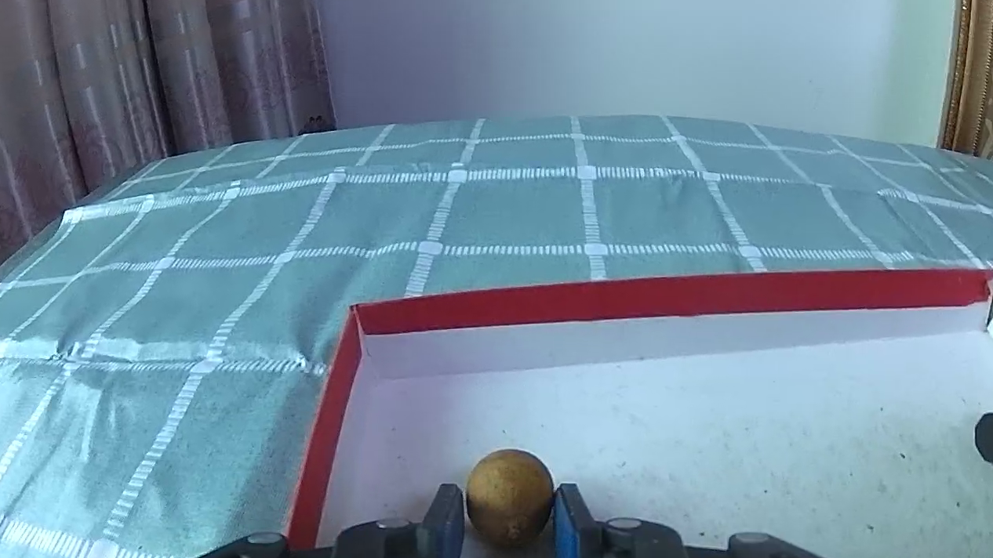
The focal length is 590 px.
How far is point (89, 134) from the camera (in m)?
0.614
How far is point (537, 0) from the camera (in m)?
0.926
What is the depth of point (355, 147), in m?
0.486
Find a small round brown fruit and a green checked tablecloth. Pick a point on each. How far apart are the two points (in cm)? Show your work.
Small round brown fruit: at (511, 514), depth ≈ 14.7 cm
Green checked tablecloth: at (136, 330), depth ≈ 26.9 cm
Gap in the image plane ≈ 21.0 cm
Depth gap = 26.9 - 14.7 = 12.2 cm
Total distance = √(gap in the image plane² + depth gap²) = √(21.0² + 12.2²) = 24.3 cm
